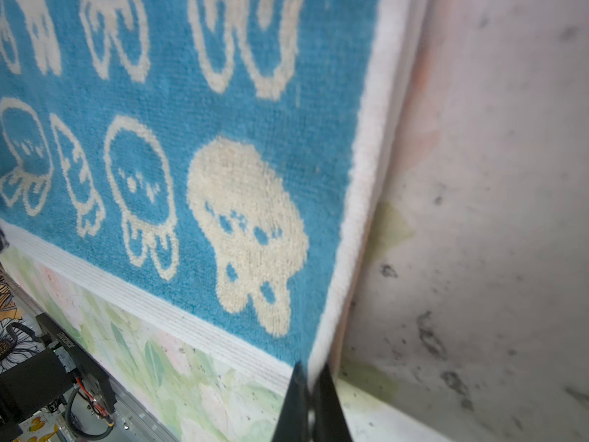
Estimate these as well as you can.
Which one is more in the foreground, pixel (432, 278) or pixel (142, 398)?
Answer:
pixel (432, 278)
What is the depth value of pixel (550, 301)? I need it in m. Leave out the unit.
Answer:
0.051
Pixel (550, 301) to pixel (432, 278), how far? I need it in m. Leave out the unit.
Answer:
0.024
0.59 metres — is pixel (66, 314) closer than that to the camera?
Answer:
Yes.
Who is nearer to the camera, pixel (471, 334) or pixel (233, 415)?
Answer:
pixel (471, 334)
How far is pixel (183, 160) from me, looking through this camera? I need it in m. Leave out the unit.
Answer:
0.094
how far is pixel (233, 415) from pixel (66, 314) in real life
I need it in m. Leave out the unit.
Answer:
0.297
